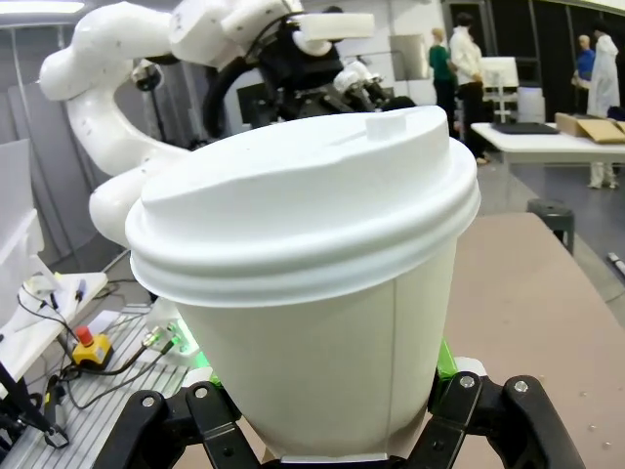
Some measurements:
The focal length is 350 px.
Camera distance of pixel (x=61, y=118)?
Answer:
Approx. 2.89 metres.
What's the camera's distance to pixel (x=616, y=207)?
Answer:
Approx. 2.35 metres.
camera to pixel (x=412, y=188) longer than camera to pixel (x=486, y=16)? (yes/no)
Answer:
No.
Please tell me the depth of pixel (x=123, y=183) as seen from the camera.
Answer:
Approx. 0.55 metres.
